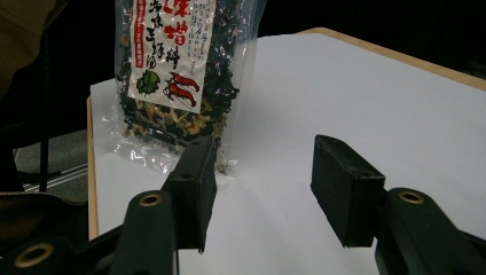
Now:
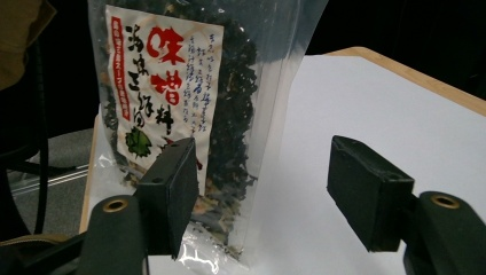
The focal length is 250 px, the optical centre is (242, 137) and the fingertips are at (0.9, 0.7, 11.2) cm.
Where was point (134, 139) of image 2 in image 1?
[145, 80]
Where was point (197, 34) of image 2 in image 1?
out of view
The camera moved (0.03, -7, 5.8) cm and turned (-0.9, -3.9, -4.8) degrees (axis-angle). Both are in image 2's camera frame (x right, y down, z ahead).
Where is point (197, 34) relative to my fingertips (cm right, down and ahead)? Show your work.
In image 1: out of view, so can't triangulate
Estimated depth ≈ 16.2 cm
Right of the camera = (x − centre x) × depth / focal length = (197 − 242) × 16.2 / 250 = -2.9 cm
Down from the camera = (y − centre y) × depth / focal length = (34 − 137) × 16.2 / 250 = -6.7 cm
Offset = (right, down, depth) − fingertips = (-2.9, -6.7, 16.2) − (0.9, 0.7, 11.2) = (-3.8, -7.4, 5.0) cm
Between the fingers? no
